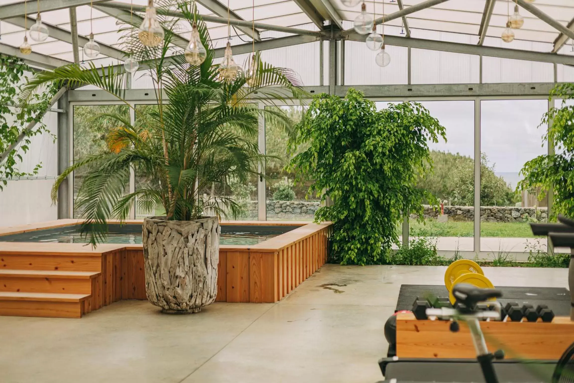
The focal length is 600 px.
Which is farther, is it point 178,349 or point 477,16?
point 477,16

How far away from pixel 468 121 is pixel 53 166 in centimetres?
757

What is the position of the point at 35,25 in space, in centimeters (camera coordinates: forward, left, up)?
(514, 216, 143)

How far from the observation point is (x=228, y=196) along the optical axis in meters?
11.1

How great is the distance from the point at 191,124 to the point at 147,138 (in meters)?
0.97

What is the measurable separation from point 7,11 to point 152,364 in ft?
17.3

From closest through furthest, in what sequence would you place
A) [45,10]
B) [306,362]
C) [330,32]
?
[306,362] → [45,10] → [330,32]

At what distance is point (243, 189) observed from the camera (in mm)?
10930

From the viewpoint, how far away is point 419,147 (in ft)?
30.2

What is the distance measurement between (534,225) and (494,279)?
5824 millimetres

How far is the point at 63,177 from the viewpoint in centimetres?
570

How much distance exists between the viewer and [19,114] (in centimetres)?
984

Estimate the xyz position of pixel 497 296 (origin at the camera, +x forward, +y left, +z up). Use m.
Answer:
(1.79, -0.63, -0.31)

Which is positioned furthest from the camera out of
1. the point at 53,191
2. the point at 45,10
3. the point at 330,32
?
the point at 330,32

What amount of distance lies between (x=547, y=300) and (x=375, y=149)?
4009mm

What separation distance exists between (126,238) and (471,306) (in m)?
8.35

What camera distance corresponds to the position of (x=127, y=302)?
632 cm

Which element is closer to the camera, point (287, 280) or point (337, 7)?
point (287, 280)

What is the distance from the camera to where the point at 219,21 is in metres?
8.05

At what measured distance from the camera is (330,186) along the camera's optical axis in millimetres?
9062

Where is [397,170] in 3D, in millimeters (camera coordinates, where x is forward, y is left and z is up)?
(9156, -1686, 318)

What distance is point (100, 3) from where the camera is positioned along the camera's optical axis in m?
6.66

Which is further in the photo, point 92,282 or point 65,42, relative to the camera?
point 65,42
